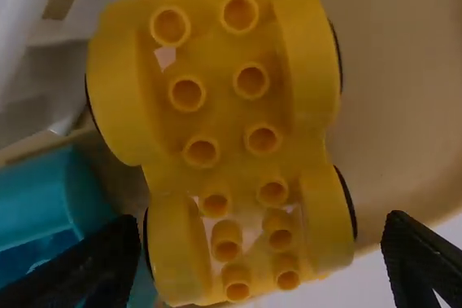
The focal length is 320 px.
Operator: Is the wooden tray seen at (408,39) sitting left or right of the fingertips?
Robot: Right
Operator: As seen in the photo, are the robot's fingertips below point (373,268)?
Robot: No
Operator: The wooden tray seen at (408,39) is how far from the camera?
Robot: 0.104 metres
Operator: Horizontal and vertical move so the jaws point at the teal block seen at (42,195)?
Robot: 0.061 metres to the left; 0.015 metres up
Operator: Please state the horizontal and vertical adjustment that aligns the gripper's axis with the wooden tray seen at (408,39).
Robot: 0.048 metres to the right; 0.049 metres up
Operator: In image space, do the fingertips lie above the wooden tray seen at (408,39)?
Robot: No
